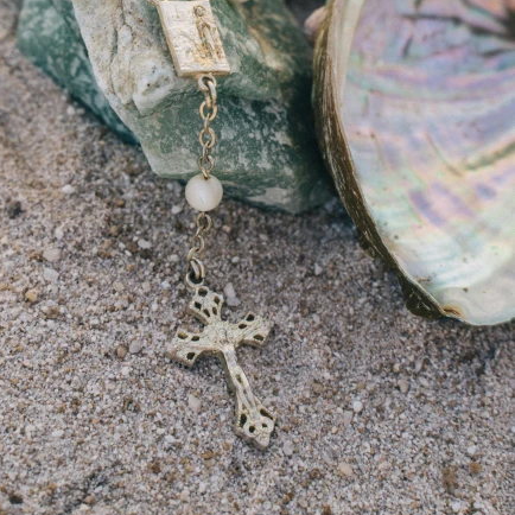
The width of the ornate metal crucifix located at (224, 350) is two centimetres.
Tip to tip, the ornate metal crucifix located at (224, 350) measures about four centimetres.
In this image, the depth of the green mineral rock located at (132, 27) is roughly twenty-four centimetres.
